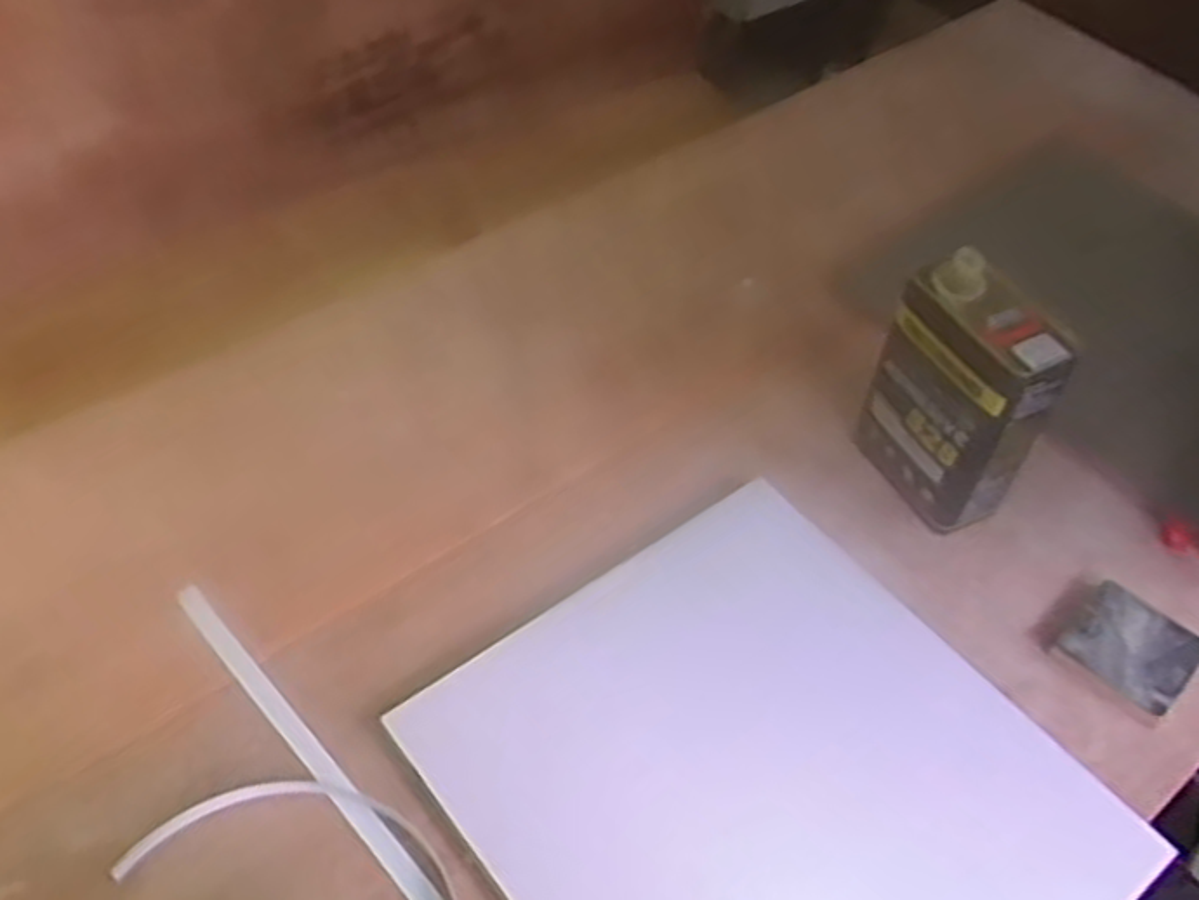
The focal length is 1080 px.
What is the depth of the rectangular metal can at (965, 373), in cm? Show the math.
Edges: (1012, 283), (896, 491)
True span ≈ 23.4 cm
Apparent span = √((1012 - 896)² + (491 - 283)²) = 238 px
Distance from the camera = focal length × true span / apparent span = 1080 × 23.4 / 238 = 106.2 cm
